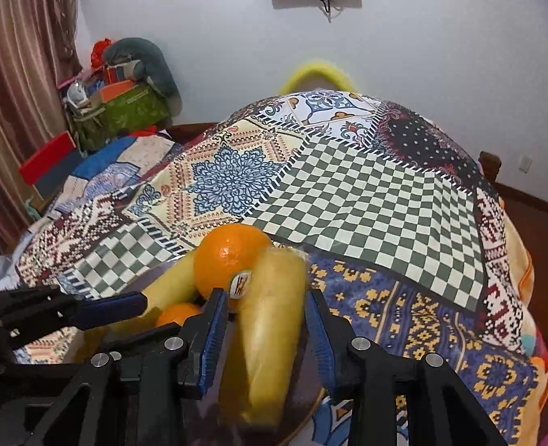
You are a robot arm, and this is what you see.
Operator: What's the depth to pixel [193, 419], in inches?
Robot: Estimated at 4.6 in.
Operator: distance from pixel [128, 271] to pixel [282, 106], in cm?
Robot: Around 34.3 cm, point to point.
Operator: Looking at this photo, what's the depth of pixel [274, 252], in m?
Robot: Estimated at 0.169 m.
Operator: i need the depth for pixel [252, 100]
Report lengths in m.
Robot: Pixel [252, 100] sits about 1.309 m away.
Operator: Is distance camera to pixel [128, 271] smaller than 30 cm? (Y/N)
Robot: Y.
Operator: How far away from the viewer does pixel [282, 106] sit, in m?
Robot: Pixel [282, 106] sits about 0.398 m away.
